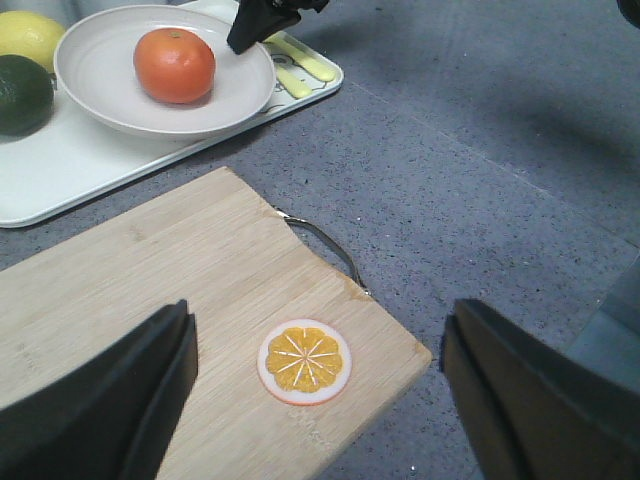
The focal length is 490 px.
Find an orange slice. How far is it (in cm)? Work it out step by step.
Location: (303, 355)
Endpoints: (257, 362), (351, 362)
Apparent size = 351 - 257 = 94 px
Physical size: about 5.9 cm
Distance = focal length * physical size / apparent size = 490 * 5.9 / 94 = 30.8 cm
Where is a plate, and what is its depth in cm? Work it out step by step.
Location: (94, 52)
Endpoints: (58, 46), (268, 98)
Apparent size = sqrt((268 - 58)^2 + (98 - 46)^2) = 216 px
Physical size: about 20.2 cm
Distance = focal length * physical size / apparent size = 490 * 20.2 / 216 = 45.8 cm
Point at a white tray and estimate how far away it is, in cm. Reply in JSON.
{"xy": [76, 159], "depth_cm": 45.0}
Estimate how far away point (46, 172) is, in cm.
43.6
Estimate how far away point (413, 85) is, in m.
0.57
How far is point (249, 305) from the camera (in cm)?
33.6
